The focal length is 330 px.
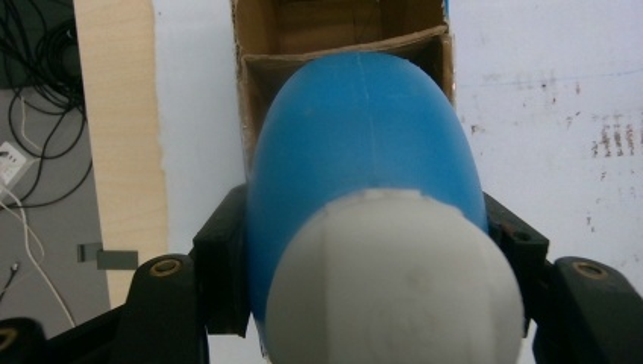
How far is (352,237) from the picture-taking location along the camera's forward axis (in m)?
0.058

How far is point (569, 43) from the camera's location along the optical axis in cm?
30.5

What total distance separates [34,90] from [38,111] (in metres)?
0.064

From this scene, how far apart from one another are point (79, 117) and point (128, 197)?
2.863 feet

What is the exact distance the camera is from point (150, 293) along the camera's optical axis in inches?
2.52

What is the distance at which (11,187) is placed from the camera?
1.038m

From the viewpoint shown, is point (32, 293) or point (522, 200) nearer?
point (522, 200)

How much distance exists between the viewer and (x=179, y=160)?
0.330 meters

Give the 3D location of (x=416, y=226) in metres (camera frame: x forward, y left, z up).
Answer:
(0.059, -0.017, -0.008)

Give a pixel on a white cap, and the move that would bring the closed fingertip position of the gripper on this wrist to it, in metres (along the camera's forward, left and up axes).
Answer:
(395, 279), offset (-0.060, -0.002, -0.009)

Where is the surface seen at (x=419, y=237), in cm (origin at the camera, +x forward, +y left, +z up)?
(5.7, -1.7, -1.0)

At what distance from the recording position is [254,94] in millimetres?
166

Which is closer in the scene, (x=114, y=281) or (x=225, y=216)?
(x=225, y=216)

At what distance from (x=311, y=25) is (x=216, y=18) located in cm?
9.5

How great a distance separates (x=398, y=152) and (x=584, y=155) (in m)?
0.338

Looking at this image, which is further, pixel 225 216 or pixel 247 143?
pixel 247 143

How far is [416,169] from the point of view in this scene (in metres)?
0.070

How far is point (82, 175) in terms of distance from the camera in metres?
1.022
